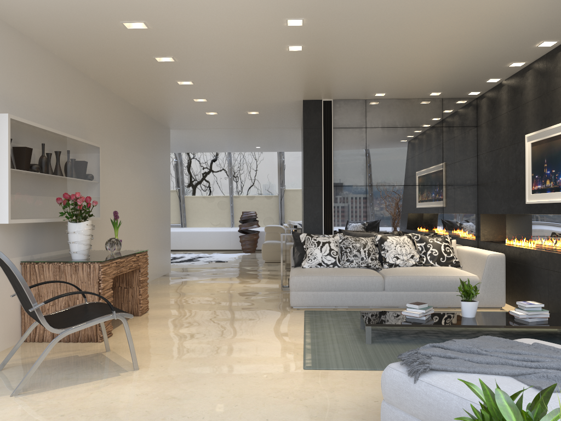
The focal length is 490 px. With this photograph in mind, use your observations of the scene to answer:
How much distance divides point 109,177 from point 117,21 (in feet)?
9.27

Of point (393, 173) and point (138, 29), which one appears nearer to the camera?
point (138, 29)

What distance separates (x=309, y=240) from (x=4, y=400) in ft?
13.9

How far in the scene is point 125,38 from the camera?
15.5 ft

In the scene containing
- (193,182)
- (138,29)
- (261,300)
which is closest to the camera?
(138,29)

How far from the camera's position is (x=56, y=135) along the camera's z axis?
16.0 feet

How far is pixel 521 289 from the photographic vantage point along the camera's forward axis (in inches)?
231

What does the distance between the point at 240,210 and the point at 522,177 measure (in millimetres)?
10418

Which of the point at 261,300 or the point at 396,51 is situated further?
the point at 261,300

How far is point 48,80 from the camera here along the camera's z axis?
506cm

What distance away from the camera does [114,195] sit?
6860 mm

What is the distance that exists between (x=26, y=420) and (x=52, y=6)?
315cm

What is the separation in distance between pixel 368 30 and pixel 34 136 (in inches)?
128

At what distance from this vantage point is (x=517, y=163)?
5952 mm

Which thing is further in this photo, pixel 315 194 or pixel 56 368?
pixel 315 194

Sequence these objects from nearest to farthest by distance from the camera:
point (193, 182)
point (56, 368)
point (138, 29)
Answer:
point (56, 368) < point (138, 29) < point (193, 182)

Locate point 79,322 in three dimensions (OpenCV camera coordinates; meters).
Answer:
(-1.46, 0.81, 3.53)

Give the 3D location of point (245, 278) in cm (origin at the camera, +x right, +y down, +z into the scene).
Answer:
(-63, 124, 880)

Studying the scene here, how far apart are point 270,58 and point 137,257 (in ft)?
8.80

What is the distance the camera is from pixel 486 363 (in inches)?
90.1

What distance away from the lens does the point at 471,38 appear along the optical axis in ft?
15.7

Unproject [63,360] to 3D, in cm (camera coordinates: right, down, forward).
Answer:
(-177, 122, 396)

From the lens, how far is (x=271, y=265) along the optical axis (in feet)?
35.9
